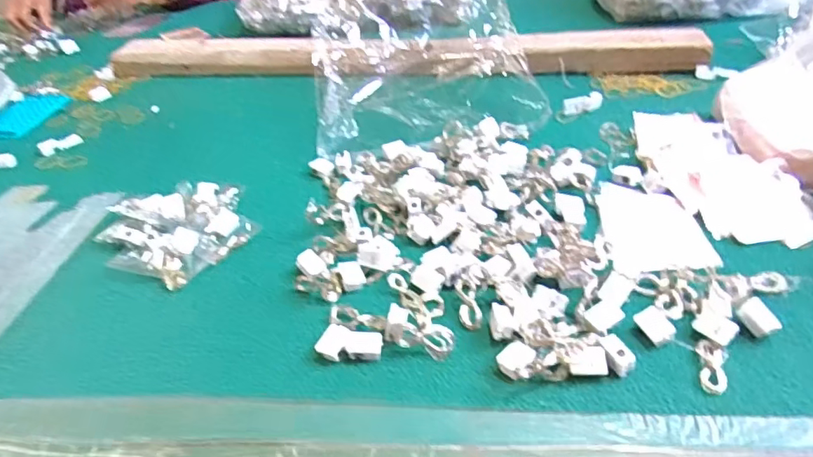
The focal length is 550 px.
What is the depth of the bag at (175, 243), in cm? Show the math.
Opposite edges: (107, 265), (240, 192)
Actual span ≈ 16.4 cm
Span in pixels = √((240 − 107)² + (265 − 192)²) = 152 px
Depth = focal length × actual span ÷ span in pixels = 550 × 16.4 ÷ 152 = 59.3 cm
